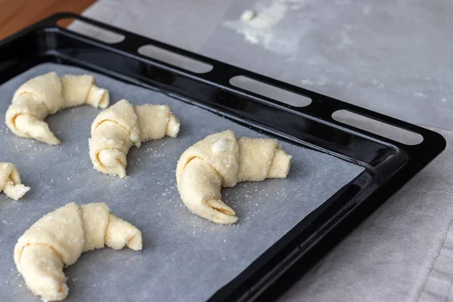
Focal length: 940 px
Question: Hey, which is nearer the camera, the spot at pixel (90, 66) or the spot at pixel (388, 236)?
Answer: Between the spot at pixel (388, 236) and the spot at pixel (90, 66), the nearer to the camera turns out to be the spot at pixel (388, 236).

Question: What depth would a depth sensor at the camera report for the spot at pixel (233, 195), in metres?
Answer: The z-distance from the camera to the spot at pixel (233, 195) is 0.695 metres.

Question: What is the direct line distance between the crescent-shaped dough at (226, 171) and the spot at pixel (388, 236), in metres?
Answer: In the real scene, the crescent-shaped dough at (226, 171) and the spot at pixel (388, 236) are separated by 0.127 metres, point to point.

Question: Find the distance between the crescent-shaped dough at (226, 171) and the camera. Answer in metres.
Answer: Relative to the camera, the crescent-shaped dough at (226, 171) sits at a depth of 0.685 metres.

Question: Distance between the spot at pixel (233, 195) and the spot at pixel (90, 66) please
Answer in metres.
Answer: The spot at pixel (233, 195) and the spot at pixel (90, 66) sit about 0.222 metres from each other.

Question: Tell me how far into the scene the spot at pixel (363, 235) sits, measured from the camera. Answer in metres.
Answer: The picture puts the spot at pixel (363, 235) at a depth of 0.677 metres.

